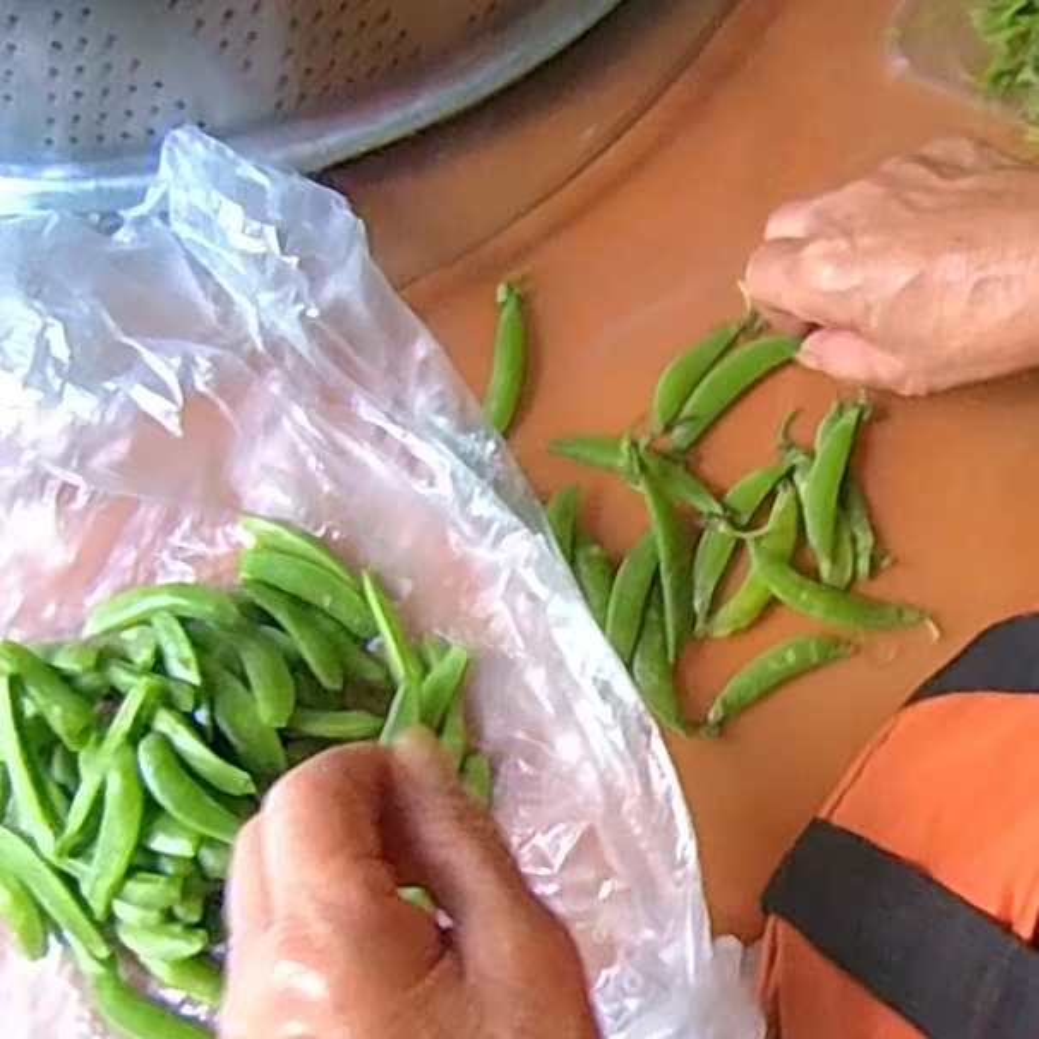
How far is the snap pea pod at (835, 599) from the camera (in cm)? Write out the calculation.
Endpoints: (746, 545), (935, 632)
True size ≈ 7.5 cm
Size in pixels = √((935 − 746)² + (632 − 545)²) = 208 px
Focal length ≈ 1090 px
Distance from the camera = focal length × true size ÷ size in pixels = 1090 × 7.5 ÷ 208 = 39.3 cm
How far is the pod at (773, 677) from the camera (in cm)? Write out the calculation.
Endpoints: (706, 719), (845, 640)
True size ≈ 5.7 cm
Size in pixels = √((845 − 706)² + (719 − 640)²) = 160 px
Distance from the camera = focal length × true size ÷ size in pixels = 1090 × 5.7 ÷ 160 = 38.8 cm
